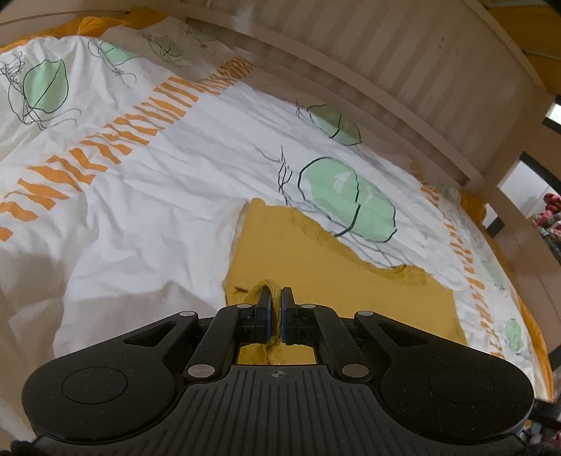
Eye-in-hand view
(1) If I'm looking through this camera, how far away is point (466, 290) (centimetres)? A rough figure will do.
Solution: About 50 cm
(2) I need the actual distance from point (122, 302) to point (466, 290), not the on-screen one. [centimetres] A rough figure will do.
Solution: About 67 cm
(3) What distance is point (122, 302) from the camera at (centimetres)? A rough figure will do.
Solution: About 19 cm
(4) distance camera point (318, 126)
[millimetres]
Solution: About 805 mm
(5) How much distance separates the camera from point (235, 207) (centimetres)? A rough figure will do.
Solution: About 34 cm
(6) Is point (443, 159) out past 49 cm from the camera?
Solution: Yes
